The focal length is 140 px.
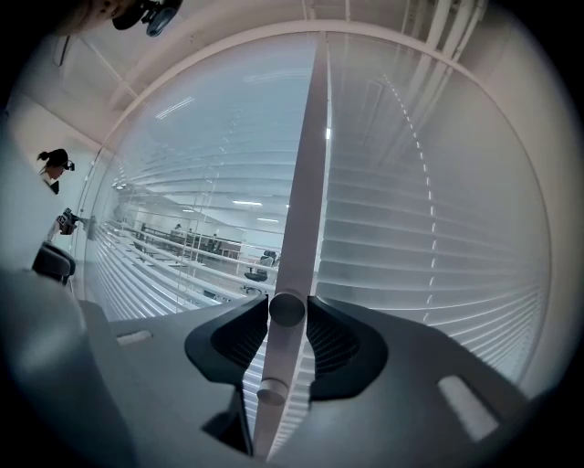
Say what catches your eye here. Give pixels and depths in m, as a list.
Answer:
- knob [287,309]: 0.094 m

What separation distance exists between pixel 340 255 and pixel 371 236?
0.163 feet

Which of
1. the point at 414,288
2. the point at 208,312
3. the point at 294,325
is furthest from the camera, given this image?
the point at 414,288

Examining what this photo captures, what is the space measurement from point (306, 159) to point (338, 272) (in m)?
0.137

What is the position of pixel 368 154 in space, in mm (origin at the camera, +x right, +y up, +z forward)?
(120, 117, 184)

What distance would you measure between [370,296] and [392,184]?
0.164 meters

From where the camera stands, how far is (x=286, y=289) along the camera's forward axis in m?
0.101

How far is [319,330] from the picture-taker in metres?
0.080

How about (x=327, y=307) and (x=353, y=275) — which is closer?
(x=327, y=307)

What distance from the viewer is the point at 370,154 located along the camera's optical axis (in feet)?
0.605

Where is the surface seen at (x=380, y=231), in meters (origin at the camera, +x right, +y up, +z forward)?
(0.119, -0.002, 0.168)

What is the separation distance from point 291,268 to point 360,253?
11.0 centimetres

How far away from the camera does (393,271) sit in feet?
0.521

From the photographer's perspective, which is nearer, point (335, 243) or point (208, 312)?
point (208, 312)

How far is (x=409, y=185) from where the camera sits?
17.1 cm

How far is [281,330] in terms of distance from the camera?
0.093 metres

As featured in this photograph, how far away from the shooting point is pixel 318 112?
0.384ft

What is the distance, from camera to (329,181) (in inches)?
7.24
